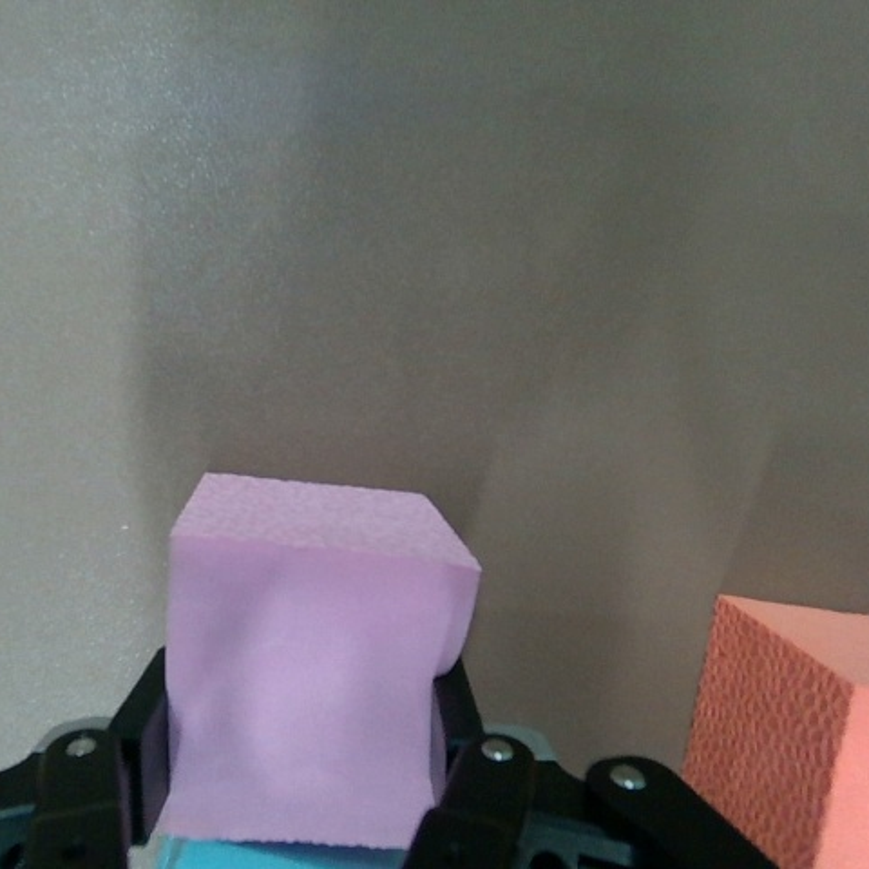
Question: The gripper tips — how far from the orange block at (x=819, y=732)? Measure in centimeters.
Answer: 11.6 cm

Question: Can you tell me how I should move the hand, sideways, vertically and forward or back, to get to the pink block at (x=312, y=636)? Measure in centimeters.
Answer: Right by 0.3 cm, then up by 2.9 cm, then back by 3.1 cm

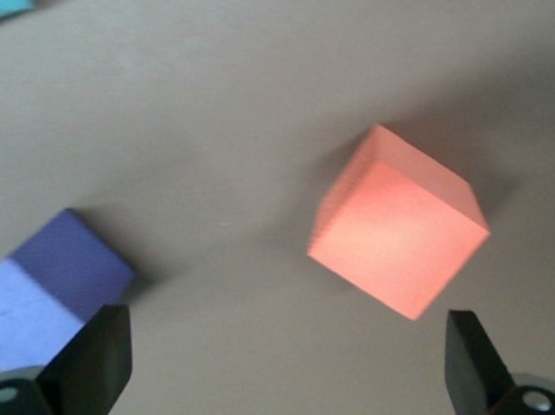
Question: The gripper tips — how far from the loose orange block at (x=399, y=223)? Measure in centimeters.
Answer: 9.8 cm

